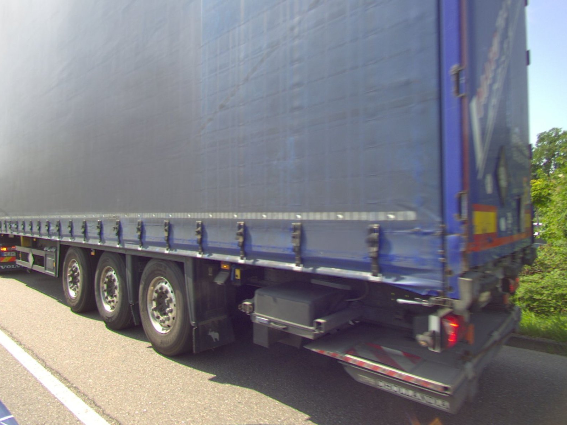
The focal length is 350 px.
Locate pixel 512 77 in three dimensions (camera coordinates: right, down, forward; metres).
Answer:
(1.04, -0.60, 1.69)

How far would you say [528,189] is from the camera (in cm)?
165

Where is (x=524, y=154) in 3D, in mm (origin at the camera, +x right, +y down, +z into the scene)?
(1070, -254, 1665)

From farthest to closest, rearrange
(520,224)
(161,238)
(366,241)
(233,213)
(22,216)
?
(22,216), (161,238), (233,213), (366,241), (520,224)

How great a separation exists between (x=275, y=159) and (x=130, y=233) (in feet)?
7.37

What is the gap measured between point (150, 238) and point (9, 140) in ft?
22.7

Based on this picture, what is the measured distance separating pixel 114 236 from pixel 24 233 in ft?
13.9

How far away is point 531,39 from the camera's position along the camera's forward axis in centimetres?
163

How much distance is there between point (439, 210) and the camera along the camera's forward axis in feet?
6.14

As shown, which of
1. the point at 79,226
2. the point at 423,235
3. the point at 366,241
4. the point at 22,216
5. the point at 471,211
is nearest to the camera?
the point at 471,211

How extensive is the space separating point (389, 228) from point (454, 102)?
705 mm

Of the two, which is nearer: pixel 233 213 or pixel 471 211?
pixel 471 211

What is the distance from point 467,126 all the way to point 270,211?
1355mm

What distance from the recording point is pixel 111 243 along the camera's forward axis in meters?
4.25

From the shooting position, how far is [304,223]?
94.9 inches

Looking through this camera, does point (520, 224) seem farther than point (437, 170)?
No

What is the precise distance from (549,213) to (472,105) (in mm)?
587

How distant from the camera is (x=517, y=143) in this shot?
1669 mm

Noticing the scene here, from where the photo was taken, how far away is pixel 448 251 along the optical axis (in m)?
1.86

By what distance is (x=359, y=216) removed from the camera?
85.4 inches

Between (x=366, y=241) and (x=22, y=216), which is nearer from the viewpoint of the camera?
(x=366, y=241)

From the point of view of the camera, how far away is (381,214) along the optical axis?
2.07 meters

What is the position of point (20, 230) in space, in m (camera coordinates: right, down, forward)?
(-5.52, 0.36, 7.02)
